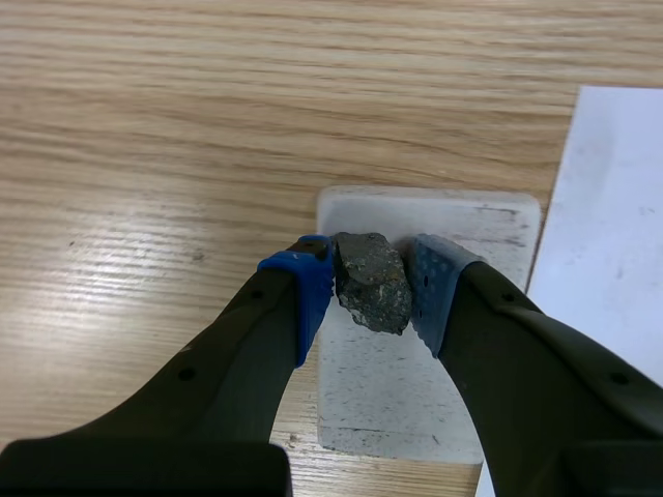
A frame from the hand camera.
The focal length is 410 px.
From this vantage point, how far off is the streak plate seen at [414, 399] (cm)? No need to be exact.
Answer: roughly 14 centimetres
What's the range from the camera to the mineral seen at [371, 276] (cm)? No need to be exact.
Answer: roughly 12 centimetres
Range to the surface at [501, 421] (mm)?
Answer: roughly 96 millimetres
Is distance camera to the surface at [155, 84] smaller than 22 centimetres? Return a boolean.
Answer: true
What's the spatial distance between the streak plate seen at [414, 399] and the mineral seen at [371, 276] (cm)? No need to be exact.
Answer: roughly 5 centimetres
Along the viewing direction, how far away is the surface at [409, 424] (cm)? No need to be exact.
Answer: roughly 14 centimetres
